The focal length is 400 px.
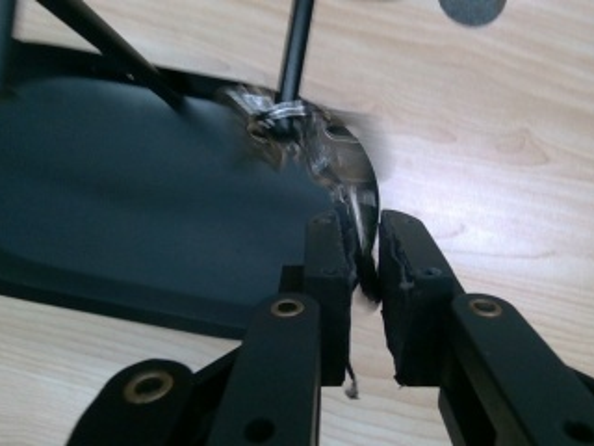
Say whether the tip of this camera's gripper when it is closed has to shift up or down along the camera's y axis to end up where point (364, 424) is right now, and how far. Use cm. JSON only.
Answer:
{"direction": "down", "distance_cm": 12.6}

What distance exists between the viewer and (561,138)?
26.4cm

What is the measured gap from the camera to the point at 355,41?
0.274 metres

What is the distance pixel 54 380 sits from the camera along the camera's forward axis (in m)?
0.274

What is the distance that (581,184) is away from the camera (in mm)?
262

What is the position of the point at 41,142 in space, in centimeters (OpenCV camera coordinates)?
(-17.0, -5.4, 28.3)

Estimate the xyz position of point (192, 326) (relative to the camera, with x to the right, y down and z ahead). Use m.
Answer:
(-0.068, 0.067, 0.270)

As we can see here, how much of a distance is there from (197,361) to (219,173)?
0.408 feet

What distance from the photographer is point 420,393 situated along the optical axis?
0.261 m

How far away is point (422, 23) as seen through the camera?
0.894 ft

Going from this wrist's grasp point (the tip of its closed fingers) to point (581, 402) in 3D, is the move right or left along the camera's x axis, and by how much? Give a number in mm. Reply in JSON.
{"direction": "right", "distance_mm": 18}

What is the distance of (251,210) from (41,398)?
18.2 centimetres

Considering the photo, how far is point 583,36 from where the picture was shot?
0.874ft

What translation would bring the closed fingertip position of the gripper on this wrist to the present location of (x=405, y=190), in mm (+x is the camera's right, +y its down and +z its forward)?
(56, -28, 157)

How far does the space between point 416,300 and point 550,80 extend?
0.271 metres

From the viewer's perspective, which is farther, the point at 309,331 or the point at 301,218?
the point at 301,218

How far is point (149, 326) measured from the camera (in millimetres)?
273

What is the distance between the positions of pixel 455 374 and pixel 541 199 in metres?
0.240

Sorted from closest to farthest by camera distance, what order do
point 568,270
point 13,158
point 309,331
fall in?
1. point 309,331
2. point 568,270
3. point 13,158

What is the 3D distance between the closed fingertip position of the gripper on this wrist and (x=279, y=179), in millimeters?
168

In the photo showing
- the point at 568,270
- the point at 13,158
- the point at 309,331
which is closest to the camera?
the point at 309,331

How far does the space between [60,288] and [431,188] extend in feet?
0.837

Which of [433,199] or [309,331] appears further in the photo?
[433,199]

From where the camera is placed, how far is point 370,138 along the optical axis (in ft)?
0.887

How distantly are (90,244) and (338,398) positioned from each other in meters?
0.193

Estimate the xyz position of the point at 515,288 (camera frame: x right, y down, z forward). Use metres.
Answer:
(0.147, 0.045, 0.261)
